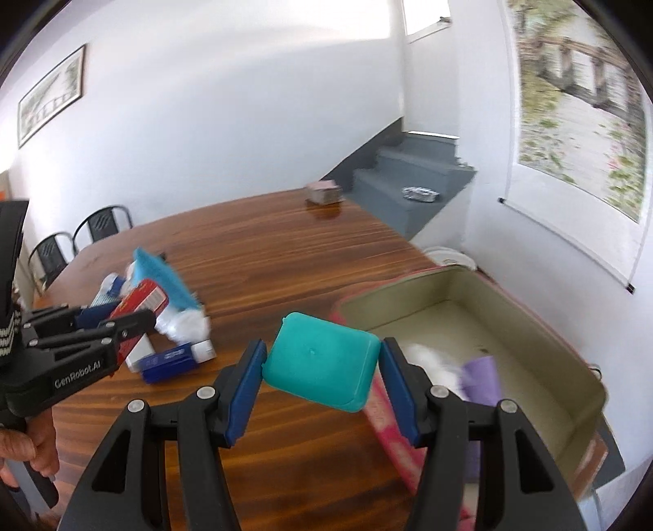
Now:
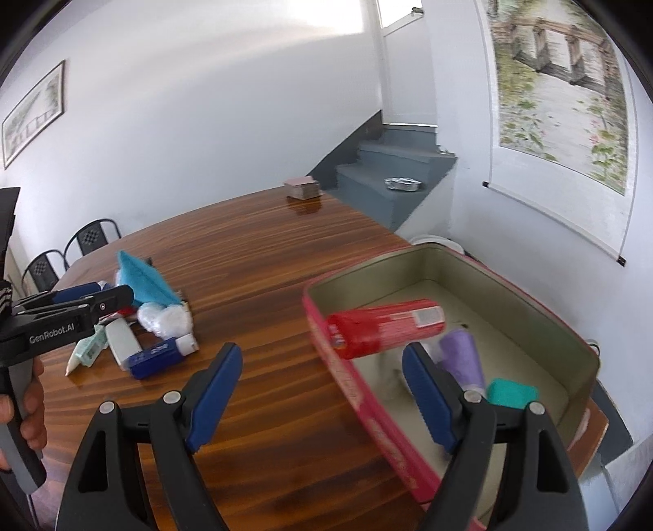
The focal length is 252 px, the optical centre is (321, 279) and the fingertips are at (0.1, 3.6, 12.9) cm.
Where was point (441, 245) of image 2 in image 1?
[468, 267]
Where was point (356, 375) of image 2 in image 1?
[385, 399]
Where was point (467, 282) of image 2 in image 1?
[487, 305]
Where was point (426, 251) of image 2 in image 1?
[453, 273]
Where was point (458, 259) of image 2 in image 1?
[483, 283]
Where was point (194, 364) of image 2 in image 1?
[210, 372]
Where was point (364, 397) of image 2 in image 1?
[391, 421]
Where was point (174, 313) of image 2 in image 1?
[191, 317]
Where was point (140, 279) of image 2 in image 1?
[157, 280]
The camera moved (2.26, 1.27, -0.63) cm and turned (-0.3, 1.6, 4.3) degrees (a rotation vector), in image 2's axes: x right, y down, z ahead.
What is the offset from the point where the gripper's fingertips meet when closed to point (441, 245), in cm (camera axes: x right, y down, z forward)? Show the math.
Same point in image 1: (468, 267)
Lens distortion: too large to triangulate
Estimated depth ≈ 27.1 cm
Right of the camera ≈ 14.3 cm
Down from the camera ≈ -4.0 cm
Offset = (right, down, depth) - fingertips = (14.3, -4.0, 27.1) - (0.1, 3.6, 12.9) = (14.2, -7.6, 14.2) cm
Between the fingers? no
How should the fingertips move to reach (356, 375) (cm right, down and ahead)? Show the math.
Same point in image 1: (385, 399)
Lens distortion: too large to triangulate
Estimated depth ≈ 14.9 cm
Right of the camera ≈ 2.2 cm
Down from the camera ≈ 6.0 cm
Offset = (right, down, depth) - fingertips = (2.2, 6.0, 14.9) - (0.1, 3.6, 12.9) = (2.1, 2.4, 2.0) cm
Between the fingers? no
